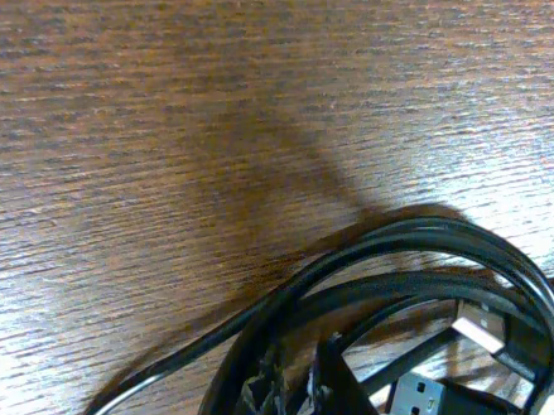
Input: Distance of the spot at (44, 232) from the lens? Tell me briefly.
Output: Roughly 3.1 in from the viewpoint.
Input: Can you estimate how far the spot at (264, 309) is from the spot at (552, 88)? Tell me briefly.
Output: About 3.3 in, straight-line.
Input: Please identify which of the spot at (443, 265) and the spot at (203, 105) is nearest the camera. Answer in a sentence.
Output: That's the spot at (203, 105).
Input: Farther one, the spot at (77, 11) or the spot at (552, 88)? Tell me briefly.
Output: The spot at (552, 88), by depth.
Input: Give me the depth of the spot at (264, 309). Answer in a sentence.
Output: Its depth is about 3.6 in.
